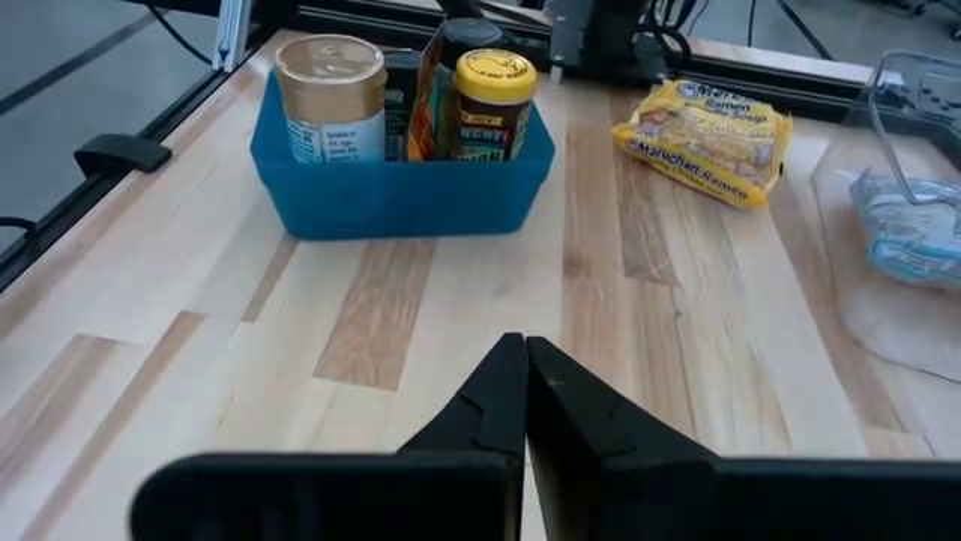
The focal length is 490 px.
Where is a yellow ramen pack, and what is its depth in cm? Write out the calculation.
Pixel: (709, 136)
Edges: (638, 106), (780, 167)
Apparent span = √((780 - 638)² + (167 - 106)²) = 155 px
Physical span ≈ 12.8 cm
Distance = focal length × physical span / apparent span = 490 × 12.8 / 155 = 40.5 cm
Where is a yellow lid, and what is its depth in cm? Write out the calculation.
Pixel: (496, 80)
Edges: (457, 72), (535, 81)
Apparent span = √((535 - 457)² + (81 - 72)²) = 79 px
Physical span ≈ 4.5 cm
Distance = focal length × physical span / apparent span = 490 × 4.5 / 79 = 27.9 cm
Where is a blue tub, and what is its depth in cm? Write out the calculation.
Pixel: (385, 197)
Edges: (251, 152), (537, 190)
Apparent span = √((537 - 251)² + (190 - 152)²) = 289 px
Physical span ≈ 17.6 cm
Distance = focal length × physical span / apparent span = 490 × 17.6 / 289 = 29.8 cm
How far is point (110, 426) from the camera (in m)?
0.232
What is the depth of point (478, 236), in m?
0.349
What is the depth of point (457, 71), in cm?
28.4
